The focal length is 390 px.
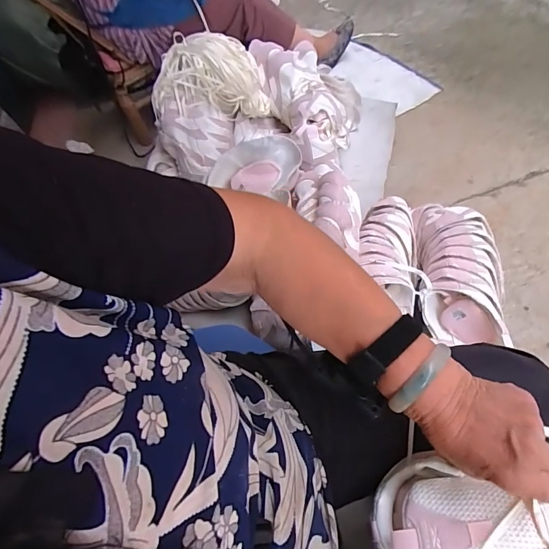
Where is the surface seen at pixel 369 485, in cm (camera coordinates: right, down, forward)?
(10.2, 22.6, 40.0)

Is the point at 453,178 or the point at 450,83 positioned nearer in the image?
the point at 453,178

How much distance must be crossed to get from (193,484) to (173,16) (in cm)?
141.6

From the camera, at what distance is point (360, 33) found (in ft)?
5.655

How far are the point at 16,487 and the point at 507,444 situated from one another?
0.279m

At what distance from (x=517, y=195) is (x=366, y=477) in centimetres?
95.2

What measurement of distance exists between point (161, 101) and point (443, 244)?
0.865 metres

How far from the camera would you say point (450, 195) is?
3.409ft

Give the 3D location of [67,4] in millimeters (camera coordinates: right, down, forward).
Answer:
(-733, -969, 1530)

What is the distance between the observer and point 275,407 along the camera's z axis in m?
0.354

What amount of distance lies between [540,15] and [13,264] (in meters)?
2.098

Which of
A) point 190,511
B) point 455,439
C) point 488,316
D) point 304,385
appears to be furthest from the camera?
point 488,316

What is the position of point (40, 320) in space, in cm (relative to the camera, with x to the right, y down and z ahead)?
(-10.2, 2.1, 18.5)

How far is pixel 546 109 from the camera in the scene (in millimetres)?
1182

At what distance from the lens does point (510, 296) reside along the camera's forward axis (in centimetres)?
83.0

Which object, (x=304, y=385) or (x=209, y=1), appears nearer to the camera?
(x=304, y=385)

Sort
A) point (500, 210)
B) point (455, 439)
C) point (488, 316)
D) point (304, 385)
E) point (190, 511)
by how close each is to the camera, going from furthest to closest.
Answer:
point (500, 210) > point (488, 316) > point (304, 385) > point (455, 439) > point (190, 511)

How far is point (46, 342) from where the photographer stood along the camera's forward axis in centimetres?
18.6

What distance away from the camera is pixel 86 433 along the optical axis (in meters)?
0.192

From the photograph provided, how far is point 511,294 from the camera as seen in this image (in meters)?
0.834

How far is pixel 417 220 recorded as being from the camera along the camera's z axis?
2.956ft

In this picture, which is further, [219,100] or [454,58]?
[454,58]

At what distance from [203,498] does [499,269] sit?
29.30 inches
